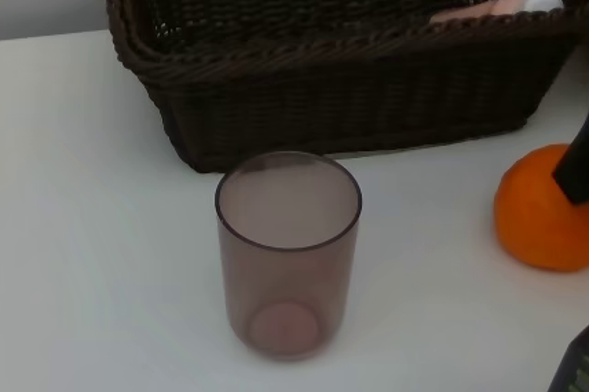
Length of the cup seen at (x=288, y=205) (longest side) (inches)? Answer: It measures roughly 4 inches.
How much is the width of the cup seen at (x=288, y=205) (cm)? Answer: 6 centimetres wide.
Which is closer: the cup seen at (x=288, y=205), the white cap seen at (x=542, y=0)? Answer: The cup, I think.
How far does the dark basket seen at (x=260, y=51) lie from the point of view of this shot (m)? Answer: 0.47 metres.
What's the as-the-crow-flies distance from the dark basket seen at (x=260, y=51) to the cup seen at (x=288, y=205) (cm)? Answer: 10 centimetres
